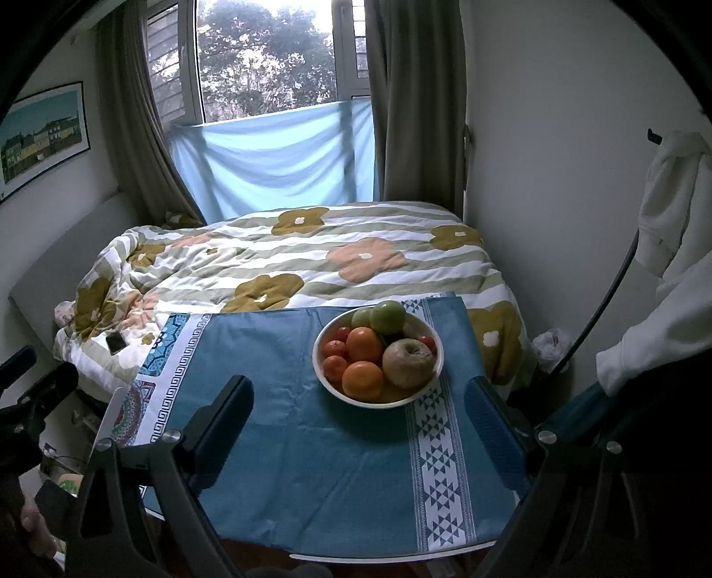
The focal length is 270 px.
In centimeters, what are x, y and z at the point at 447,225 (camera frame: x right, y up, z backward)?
(41.6, 36.0, -117.4)

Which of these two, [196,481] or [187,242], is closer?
[196,481]

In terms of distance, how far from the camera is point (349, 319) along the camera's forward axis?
1.545 ft

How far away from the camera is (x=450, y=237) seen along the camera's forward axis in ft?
3.50

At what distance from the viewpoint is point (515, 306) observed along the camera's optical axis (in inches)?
29.08

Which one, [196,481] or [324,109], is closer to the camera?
[196,481]

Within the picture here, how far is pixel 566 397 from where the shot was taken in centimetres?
67.7

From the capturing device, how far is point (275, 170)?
1.49 meters

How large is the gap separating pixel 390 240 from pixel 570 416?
2.961ft

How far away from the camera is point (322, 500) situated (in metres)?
0.27

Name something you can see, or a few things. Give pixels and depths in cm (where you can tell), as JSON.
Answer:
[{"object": "bed", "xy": [312, 254], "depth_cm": 104.1}, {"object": "bowl", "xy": [323, 371], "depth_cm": 39.0}, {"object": "cloth-covered bench", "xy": [392, 554]}]

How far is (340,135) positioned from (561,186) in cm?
124.4

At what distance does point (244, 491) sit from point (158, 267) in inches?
46.36

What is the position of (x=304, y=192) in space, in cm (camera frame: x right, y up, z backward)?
(-33.2, 70.1, -160.1)

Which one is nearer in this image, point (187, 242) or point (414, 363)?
point (414, 363)

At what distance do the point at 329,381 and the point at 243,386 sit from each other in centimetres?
29.1

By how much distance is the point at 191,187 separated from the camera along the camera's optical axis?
1469 mm

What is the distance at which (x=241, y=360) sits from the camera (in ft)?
1.47
